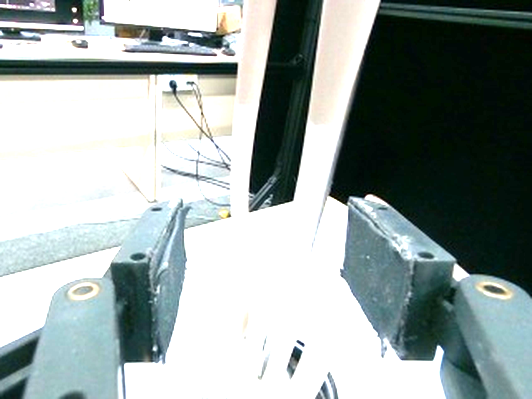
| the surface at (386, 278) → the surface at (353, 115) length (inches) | 58 |
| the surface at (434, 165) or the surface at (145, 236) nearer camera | surface at (145, 236) |
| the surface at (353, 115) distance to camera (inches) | 58 |
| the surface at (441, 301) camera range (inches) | 3 |
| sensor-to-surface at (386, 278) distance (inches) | 3 |
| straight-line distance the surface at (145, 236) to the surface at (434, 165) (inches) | 53 |
